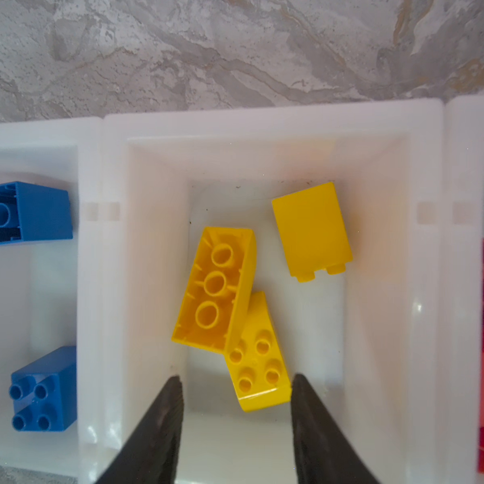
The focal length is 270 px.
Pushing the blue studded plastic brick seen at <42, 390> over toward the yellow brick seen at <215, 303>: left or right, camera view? right
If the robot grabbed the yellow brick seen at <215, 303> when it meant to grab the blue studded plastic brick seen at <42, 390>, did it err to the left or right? right
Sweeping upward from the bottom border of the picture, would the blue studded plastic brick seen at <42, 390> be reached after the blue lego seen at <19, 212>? no
